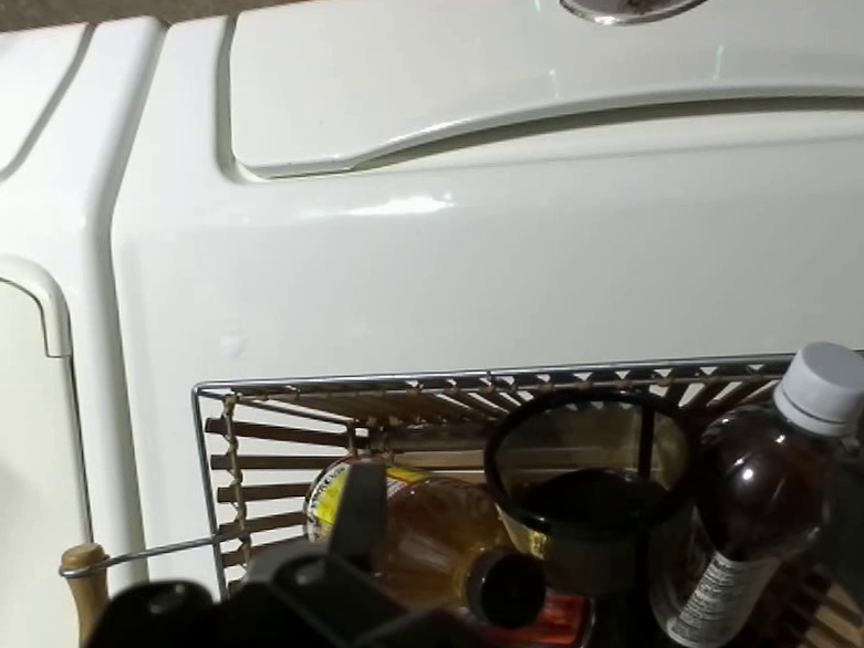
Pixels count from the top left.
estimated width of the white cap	2.9 cm
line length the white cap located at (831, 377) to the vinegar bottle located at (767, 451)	4.0 cm
